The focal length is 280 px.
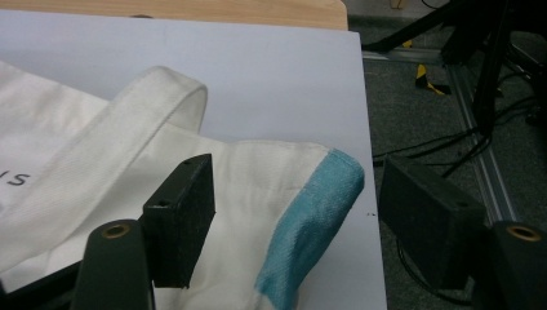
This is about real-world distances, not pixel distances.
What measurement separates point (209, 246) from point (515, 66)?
140.6 centimetres

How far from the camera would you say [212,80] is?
258 millimetres

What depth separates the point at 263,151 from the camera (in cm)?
20.3

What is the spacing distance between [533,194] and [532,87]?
17.55 inches

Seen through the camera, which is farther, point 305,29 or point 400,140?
point 400,140

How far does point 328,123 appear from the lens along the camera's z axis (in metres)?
0.234

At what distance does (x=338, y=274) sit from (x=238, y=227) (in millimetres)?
71

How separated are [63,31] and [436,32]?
137.2cm

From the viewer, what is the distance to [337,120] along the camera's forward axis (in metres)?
0.236

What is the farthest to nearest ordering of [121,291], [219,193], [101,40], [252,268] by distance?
[101,40]
[219,193]
[252,268]
[121,291]

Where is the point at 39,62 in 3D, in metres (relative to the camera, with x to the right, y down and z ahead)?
(-0.227, -0.090, 0.270)

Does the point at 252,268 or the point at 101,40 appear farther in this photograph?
the point at 101,40

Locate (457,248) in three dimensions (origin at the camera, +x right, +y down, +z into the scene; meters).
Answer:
(0.044, 0.022, 0.066)

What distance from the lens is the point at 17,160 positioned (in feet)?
0.700

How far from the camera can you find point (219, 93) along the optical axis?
0.250 metres

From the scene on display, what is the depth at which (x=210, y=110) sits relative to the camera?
9.47 inches

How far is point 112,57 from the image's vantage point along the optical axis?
27.3cm
